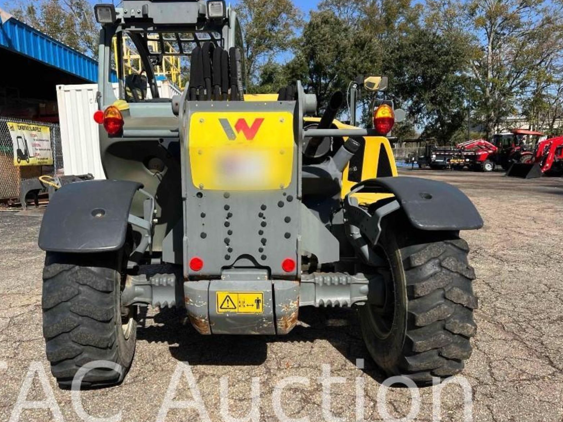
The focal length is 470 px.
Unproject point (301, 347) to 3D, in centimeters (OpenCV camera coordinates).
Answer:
(14, 100, 346)

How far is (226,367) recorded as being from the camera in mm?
3144

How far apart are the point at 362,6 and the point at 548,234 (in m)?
40.1

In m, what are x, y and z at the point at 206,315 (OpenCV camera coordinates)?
(-0.41, 0.57, 2.58)

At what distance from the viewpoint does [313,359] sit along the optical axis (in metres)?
3.27

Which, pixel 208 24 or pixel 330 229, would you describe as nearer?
pixel 330 229

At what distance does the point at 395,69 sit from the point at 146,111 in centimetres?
2965

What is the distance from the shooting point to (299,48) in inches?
1239

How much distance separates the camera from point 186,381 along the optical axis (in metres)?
2.95

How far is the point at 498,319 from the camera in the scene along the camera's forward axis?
4.05 m

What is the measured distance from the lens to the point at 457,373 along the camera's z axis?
281 centimetres

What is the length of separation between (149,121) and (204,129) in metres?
0.96

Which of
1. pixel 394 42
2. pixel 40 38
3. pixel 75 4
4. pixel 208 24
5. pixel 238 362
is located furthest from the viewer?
pixel 75 4

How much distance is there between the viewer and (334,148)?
160 inches

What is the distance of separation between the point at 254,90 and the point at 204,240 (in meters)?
29.5

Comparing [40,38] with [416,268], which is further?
[40,38]

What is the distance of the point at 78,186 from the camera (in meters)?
2.84

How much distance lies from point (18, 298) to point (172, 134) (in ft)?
9.68

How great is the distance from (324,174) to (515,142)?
26.9 m

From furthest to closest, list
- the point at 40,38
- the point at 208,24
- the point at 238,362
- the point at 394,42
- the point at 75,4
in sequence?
the point at 75,4, the point at 394,42, the point at 40,38, the point at 208,24, the point at 238,362

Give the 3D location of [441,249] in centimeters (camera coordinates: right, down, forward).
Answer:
(92, 22, 275)

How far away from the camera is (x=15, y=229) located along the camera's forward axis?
28.0ft

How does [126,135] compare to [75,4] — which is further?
[75,4]
